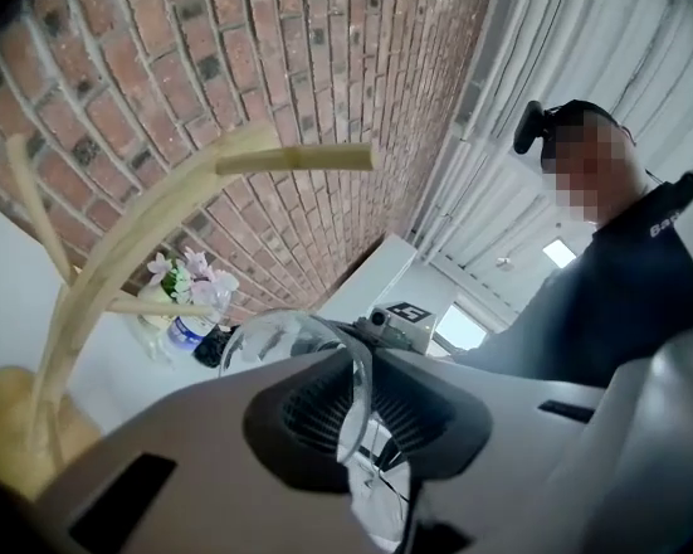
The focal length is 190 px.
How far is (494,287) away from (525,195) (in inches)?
66.74

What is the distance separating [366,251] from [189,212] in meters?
1.51

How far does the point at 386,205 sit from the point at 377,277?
1.761 ft

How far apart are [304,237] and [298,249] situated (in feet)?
0.21

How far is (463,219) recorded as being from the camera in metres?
2.04

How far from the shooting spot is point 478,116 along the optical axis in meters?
0.86

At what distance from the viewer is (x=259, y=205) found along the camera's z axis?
478 millimetres

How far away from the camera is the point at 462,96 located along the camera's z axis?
84.4 cm

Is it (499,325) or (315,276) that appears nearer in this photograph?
(315,276)

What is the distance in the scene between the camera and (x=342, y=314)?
4.382ft

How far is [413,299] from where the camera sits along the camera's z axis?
268.5cm

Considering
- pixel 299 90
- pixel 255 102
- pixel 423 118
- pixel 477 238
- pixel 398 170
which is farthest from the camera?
pixel 477 238

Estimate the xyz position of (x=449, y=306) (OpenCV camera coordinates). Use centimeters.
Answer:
(157.8, 47.9, 268.0)

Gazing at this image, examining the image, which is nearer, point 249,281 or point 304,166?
point 304,166

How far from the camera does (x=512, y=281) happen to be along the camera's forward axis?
212.5 cm

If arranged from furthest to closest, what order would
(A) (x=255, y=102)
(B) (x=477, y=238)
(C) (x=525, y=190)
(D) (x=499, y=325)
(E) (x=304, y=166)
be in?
(D) (x=499, y=325)
(B) (x=477, y=238)
(C) (x=525, y=190)
(A) (x=255, y=102)
(E) (x=304, y=166)

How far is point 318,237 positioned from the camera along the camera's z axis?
32.67 inches

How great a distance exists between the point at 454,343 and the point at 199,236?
10.989ft

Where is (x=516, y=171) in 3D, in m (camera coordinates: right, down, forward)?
(1.351, -0.821, 1.043)

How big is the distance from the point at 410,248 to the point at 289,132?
1.33 meters

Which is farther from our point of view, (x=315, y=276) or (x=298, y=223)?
(x=315, y=276)

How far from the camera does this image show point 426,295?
106.78 inches

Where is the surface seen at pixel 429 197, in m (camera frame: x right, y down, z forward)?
(0.859, -0.826, 1.754)
